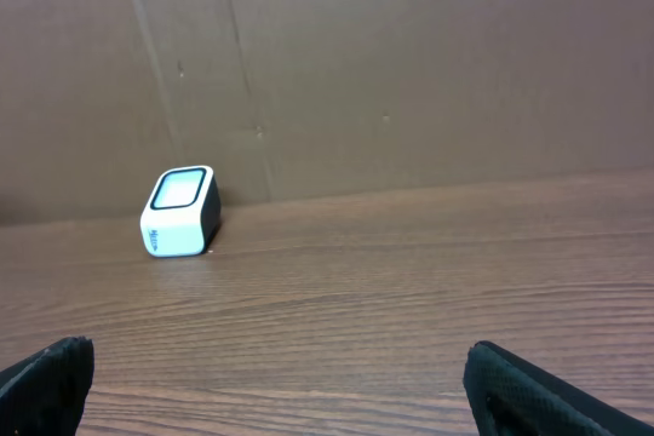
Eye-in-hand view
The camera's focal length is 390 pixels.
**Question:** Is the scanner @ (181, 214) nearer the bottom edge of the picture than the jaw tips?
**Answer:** No.

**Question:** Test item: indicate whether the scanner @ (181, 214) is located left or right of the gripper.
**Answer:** Left.

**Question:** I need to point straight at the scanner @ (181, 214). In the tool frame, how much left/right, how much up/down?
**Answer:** Left by 13.4 cm, down by 14.4 cm.

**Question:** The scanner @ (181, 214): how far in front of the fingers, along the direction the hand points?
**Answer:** 40.3 cm.

